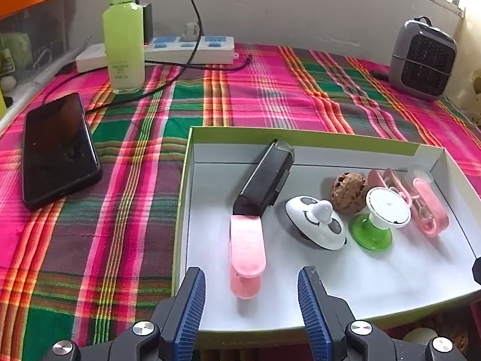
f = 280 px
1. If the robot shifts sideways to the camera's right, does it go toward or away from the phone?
away from
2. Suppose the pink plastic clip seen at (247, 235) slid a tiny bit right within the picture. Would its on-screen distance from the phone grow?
yes
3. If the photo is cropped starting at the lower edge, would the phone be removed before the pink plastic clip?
no
